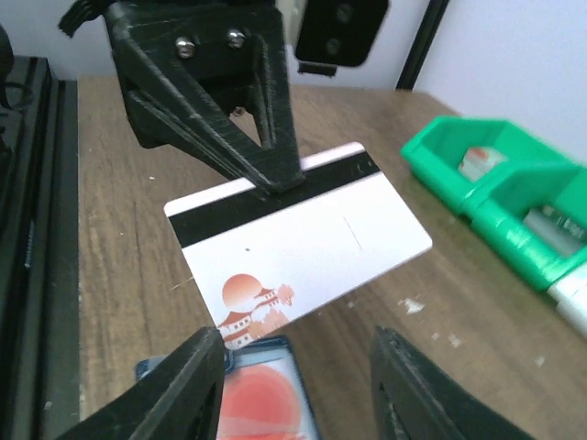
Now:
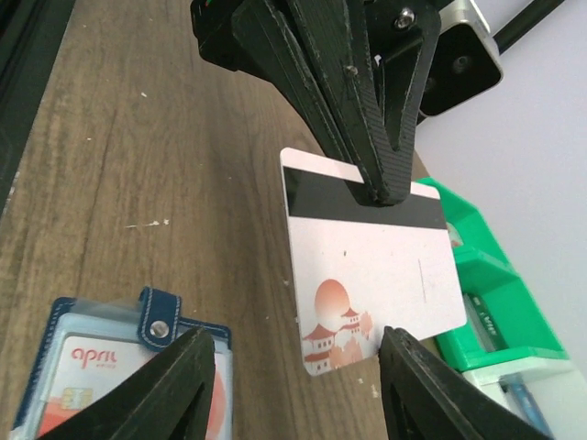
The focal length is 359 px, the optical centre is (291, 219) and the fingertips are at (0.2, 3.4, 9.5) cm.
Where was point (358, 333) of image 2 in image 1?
[277, 304]
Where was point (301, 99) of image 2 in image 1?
[191, 150]
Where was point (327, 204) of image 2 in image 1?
[219, 222]
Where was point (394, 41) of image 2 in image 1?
[248, 56]
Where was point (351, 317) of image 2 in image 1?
[266, 294]
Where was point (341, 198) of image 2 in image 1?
[234, 209]
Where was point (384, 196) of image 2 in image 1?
[274, 187]
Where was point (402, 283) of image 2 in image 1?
[325, 246]
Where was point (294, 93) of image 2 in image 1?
[186, 148]
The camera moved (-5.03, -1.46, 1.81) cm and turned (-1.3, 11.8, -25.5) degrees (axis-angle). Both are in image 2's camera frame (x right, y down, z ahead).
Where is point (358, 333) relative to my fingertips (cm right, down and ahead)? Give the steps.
In image 1: (277, 304)
Lens distortion: small
Corrected for the turn = (277, 304) rotated by (1.3, -11.8, 25.5) degrees = (169, 267)
Shift in x = 169 - 358 = -189 px
Pixels from centre = 169 - 291 = -122 px
Depth = (focal length · move right - pixels from centre · move ahead) / shift = (359 · (-5.03) - (-122) · 1.81) / (-189) = (-1805.77 - (-220.82)) / (-189) = -1584.95 / (-189) = 8.4 cm
Right of the camera = (x - centre x) · depth / focal length = (358 - 291) · 8.4 / 359 = 1.6 cm
Down from the camera = (y - centre y) · depth / focal length = (333 - 219) · 8.4 / 359 = 2.7 cm
From the fingertips = (right, down, depth) - fingertips = (1.6, 2.7, 8.4) - (0.2, 3.4, 9.5) = (1.4, -0.7, -1.1) cm
Between the fingers? maybe
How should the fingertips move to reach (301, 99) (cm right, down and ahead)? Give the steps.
In image 1: (191, 150)
Lens distortion: small
Corrected for the turn = (191, 150) rotated by (1.3, -11.8, 25.5) degrees = (153, 80)
Shift in x = 153 - 301 = -148 px
Pixels from centre = 153 - 291 = -138 px
Depth = (focal length · move right - pixels from centre · move ahead) / shift = (359 · (-5.03) - (-138) · 1.81) / (-148) = (-1805.77 - (-249.78)) / (-148) = -1555.99 / (-148) = 10.5 cm
Right of the camera = (x - centre x) · depth / focal length = (301 - 291) · 10.5 / 359 = 0.3 cm
Down from the camera = (y - centre y) · depth / focal length = (99 - 219) · 10.5 / 359 = -3.5 cm
From the fingertips = (right, down, depth) - fingertips = (0.3, -3.5, 10.5) - (0.2, 3.4, 9.5) = (0.1, -6.9, 1.0) cm
Between the fingers? no
